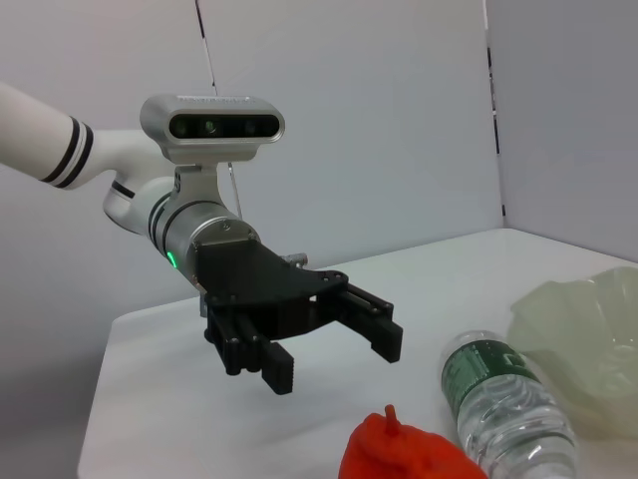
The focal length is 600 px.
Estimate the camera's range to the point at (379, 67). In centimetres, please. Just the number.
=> 89
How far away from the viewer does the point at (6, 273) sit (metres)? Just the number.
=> 0.80
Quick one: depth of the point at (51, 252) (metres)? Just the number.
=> 0.81
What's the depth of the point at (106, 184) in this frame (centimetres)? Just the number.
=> 82
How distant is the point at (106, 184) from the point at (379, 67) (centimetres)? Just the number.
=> 42
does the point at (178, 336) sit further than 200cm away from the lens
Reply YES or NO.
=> NO
